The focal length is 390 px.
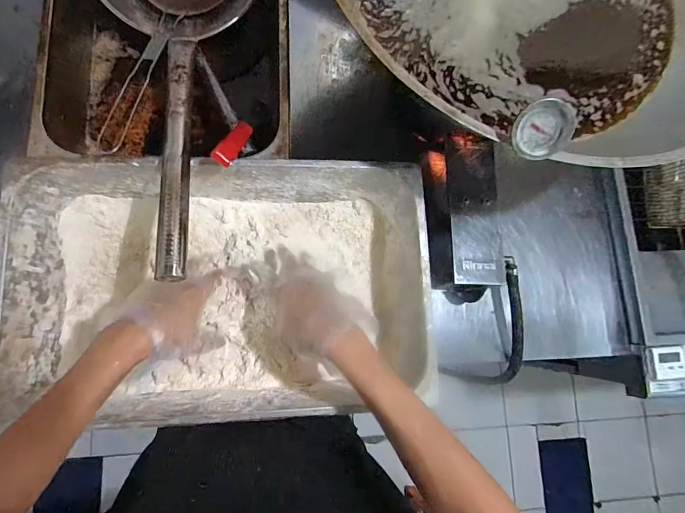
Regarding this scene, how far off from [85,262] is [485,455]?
1647 millimetres

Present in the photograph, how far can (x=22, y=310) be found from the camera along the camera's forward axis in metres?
0.44

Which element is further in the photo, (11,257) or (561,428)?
(561,428)

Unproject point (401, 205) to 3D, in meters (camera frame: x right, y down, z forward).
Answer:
(0.082, -0.073, 0.562)

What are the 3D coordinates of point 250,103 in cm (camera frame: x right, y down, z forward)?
(-15.7, -25.8, 63.9)

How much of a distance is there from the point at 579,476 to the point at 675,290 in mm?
1135

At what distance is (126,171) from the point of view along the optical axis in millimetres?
476

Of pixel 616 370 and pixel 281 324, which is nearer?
pixel 281 324

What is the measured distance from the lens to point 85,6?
57.4 centimetres

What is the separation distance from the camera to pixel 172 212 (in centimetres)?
42.1

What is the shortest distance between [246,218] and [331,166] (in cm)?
17.4

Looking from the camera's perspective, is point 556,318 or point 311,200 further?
point 556,318

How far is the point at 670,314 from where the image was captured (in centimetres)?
85.1

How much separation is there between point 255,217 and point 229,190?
0.06 metres

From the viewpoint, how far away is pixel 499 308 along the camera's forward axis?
0.69 meters

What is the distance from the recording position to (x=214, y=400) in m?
0.47

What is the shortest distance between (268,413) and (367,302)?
244 millimetres

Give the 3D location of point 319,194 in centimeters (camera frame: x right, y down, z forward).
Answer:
(-3.8, -9.6, 59.3)

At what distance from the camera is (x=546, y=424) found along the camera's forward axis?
161.5 centimetres

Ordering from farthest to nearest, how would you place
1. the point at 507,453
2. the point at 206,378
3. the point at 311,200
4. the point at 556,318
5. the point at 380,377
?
the point at 507,453, the point at 556,318, the point at 311,200, the point at 206,378, the point at 380,377

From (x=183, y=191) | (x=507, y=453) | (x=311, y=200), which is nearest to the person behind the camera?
(x=183, y=191)

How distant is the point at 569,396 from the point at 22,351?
5.836 feet

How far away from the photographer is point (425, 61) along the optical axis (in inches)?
19.38
